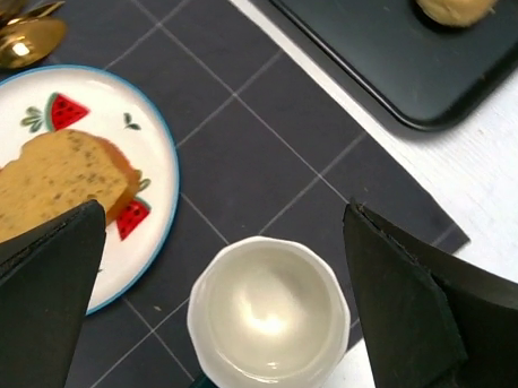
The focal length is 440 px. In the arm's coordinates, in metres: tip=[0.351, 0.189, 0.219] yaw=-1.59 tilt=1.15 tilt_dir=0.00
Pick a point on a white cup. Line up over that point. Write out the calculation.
White cup: at (268, 320)
Spot straight below the gripper: (240, 237)
Offset right in the picture ~ 0.014 m
Offset up in the picture ~ -0.046 m
Picture right, in the arm's axes = (cos(yaw), sin(yaw)) = (cos(-1.59), sin(-1.59)) = (-0.019, -1.000)
Picture up, in the arm's axes = (-sin(yaw), cos(yaw)) = (1.000, -0.019)
Move = offset right * picture right + offset up * picture up = 0.014 * (-0.019, -1.000) + (-0.046) * (1.000, -0.019) = (-0.046, -0.013) m
Goal = tip + move = (0.351, 0.189) + (-0.046, -0.013) = (0.305, 0.176) m
Distance to move = sqrt((-0.046)**2 + (-0.013)**2) = 0.048 m
Lined up before moving (within 0.02 m)? 0.048 >= 0.02, so no
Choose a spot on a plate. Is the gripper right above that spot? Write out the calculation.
Plate: at (5, 129)
Spot straight below the gripper: (240, 237)
Offset right in the picture ~ -0.207 m
Offset up in the picture ~ 0.100 m
Picture right, in the arm's axes = (cos(yaw), sin(yaw)) = (cos(-1.59), sin(-1.59)) = (-0.019, -1.000)
Picture up, in the arm's axes = (-sin(yaw), cos(yaw)) = (1.000, -0.019)
Move = offset right * picture right + offset up * picture up = -0.207 * (-0.019, -1.000) + 0.100 * (1.000, -0.019) = (0.104, 0.205) m
Goal = tip + move = (0.351, 0.189) + (0.104, 0.205) = (0.455, 0.394) m
Distance to move = sqrt(0.104**2 + 0.205**2) = 0.230 m
Lined up (within 0.02 m)? 0.230 >= 0.02, so no
